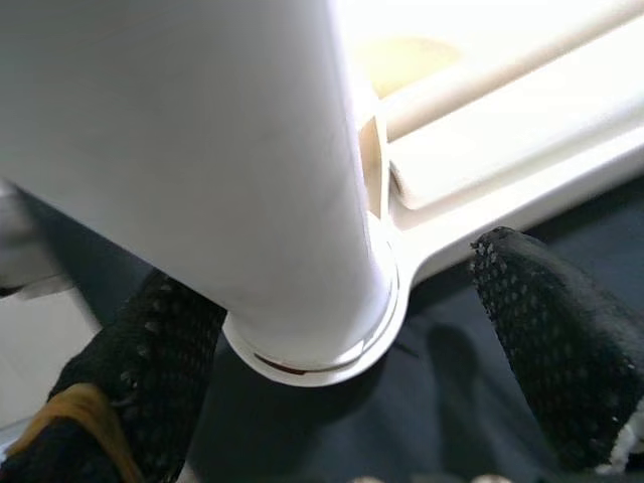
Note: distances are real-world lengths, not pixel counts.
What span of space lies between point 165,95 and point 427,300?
0.346 feet

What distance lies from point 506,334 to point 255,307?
2.01 inches

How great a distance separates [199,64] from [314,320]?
0.184 ft

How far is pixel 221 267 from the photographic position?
0.066 meters

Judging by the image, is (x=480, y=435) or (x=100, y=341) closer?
(x=100, y=341)

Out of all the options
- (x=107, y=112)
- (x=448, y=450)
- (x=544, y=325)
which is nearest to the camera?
(x=107, y=112)

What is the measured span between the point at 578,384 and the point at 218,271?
0.059 meters

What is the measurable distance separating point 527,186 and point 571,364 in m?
0.074

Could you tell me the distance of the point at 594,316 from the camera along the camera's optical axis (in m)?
0.061

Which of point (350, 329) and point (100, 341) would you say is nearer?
point (100, 341)

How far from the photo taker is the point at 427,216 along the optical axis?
123mm

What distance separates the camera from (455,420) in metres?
0.117

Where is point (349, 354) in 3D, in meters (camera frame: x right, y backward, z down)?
(0.007, -0.101, 0.029)

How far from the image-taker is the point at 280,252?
0.065m

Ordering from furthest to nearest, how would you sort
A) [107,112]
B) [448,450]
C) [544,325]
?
[448,450] → [544,325] → [107,112]

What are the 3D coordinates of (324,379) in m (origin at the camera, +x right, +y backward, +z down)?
(0.001, -0.100, 0.035)

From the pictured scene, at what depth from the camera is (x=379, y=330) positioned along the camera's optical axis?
9.9cm

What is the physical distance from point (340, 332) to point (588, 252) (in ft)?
0.296

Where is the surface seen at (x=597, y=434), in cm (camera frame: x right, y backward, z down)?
(4.0, -5.9, 2.9)

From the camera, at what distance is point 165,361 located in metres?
0.065

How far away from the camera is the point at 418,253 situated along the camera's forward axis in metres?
0.113

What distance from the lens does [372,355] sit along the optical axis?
0.098m
